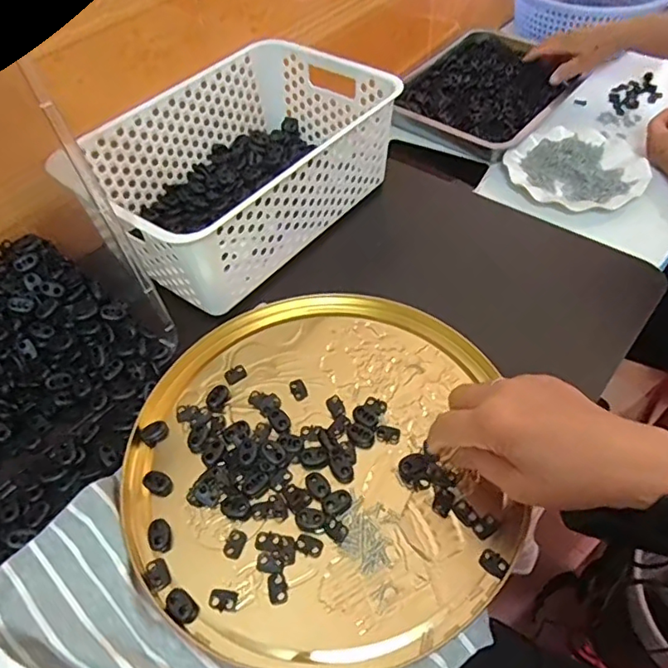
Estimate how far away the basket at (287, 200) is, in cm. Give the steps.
Endpoints: (126, 234), (403, 84)
Actual span ~ 32.5 cm
Span in the image = sqrt((403 - 126)**2 + (234 - 84)**2) = 315 px
Focal length ~ 560 px
Depth = focal length * actual span / span in the image = 560 * 32.5 / 315 = 57.8 cm
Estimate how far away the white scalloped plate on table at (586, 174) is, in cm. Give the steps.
Endpoints: (505, 153), (645, 189)
Actual span ~ 20.0 cm
Span in the image = sqrt((645 - 505)**2 + (189 - 153)**2) = 145 px
Depth = focal length * actual span / span in the image = 560 * 20.0 / 145 = 77.2 cm
